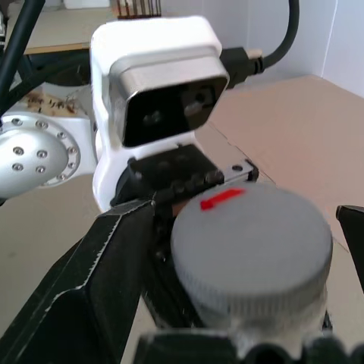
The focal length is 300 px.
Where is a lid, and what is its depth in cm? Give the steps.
Location: (250, 247)
Edges: (172, 249), (331, 249)
Span in pixels = 331 - 172 = 159 px
Physical span ≈ 4.7 cm
Depth = focal length * physical span / span in pixels = 300 * 4.7 / 159 = 8.9 cm
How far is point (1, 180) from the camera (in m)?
0.176
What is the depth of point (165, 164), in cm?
14.0
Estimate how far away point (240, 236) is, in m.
0.088
